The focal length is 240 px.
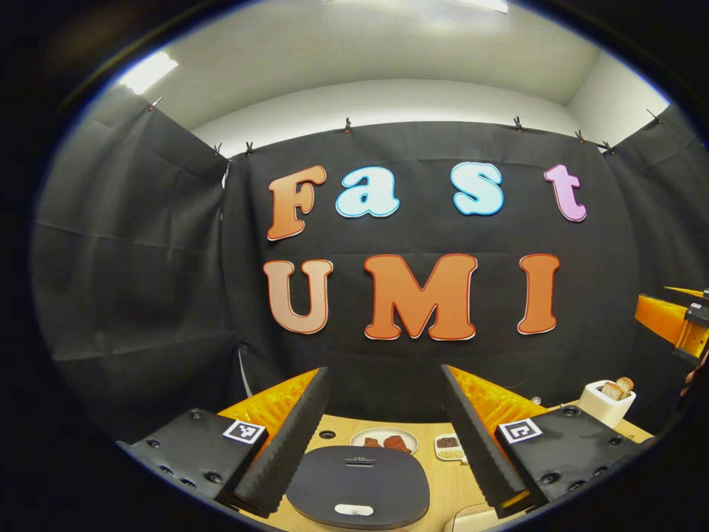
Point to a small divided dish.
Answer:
[449, 445]

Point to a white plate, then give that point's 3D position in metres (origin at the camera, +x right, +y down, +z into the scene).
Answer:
[380,437], at (0.063, 0.625, 0.568)

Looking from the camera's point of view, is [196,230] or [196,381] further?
[196,230]

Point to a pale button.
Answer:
[353, 509]

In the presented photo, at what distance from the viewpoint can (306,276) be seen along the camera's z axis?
0.882 meters

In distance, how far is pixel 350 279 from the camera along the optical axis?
81.5 cm

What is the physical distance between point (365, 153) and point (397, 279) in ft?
2.008

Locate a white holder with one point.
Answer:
(605, 403)

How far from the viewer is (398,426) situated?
0.642 m

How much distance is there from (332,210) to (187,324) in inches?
30.21

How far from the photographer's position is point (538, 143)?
63.4cm

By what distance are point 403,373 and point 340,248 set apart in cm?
54.4

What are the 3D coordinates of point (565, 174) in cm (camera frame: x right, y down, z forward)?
(78.7, -41.3, 56.0)

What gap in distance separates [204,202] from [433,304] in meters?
1.093

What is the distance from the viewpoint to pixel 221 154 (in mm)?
1020

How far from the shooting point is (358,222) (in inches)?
32.92

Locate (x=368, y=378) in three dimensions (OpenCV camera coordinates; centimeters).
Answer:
(4.2, 45.6, 75.5)

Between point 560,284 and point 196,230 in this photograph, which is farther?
point 196,230

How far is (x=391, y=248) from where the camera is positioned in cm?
77.7

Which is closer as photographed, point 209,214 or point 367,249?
point 367,249

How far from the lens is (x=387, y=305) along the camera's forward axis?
0.751m
